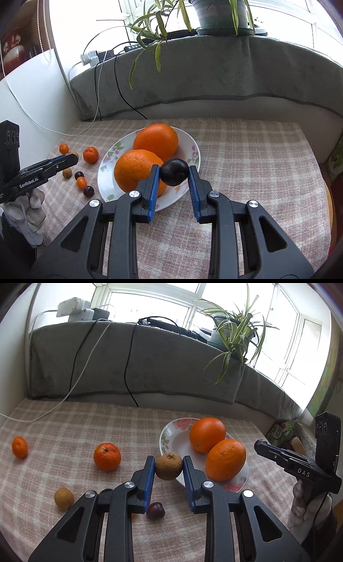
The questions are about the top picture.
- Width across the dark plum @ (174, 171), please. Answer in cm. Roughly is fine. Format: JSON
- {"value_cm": 3}
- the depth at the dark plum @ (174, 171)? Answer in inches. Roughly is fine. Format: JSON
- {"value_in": 5}
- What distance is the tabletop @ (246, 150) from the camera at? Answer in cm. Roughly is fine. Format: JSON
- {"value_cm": 21}
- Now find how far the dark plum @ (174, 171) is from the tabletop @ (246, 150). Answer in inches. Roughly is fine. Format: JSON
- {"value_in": 7}
